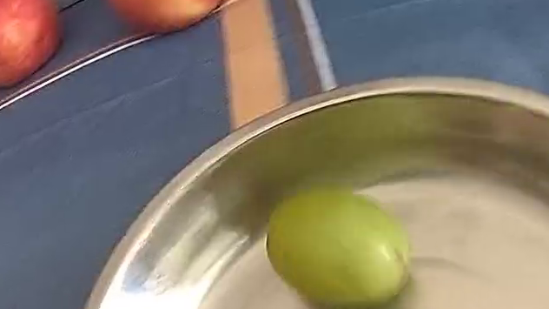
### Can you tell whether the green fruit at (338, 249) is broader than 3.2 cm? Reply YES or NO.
YES

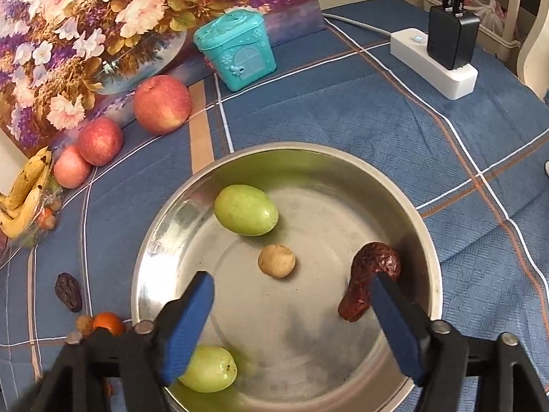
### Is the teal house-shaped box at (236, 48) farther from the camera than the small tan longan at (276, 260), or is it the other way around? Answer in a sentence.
It would be the teal house-shaped box.

